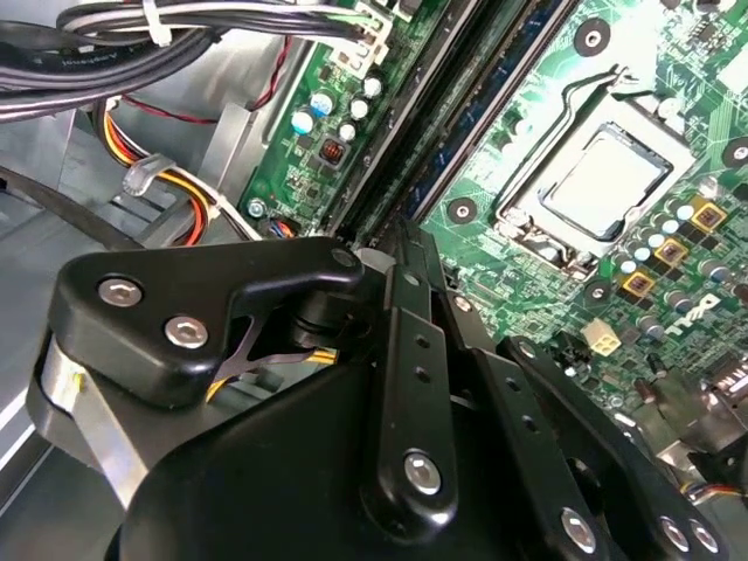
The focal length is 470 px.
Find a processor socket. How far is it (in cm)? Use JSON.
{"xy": [609, 160], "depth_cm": 17.3}
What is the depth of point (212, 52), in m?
0.177
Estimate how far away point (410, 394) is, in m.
0.078
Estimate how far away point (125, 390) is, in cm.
7.2
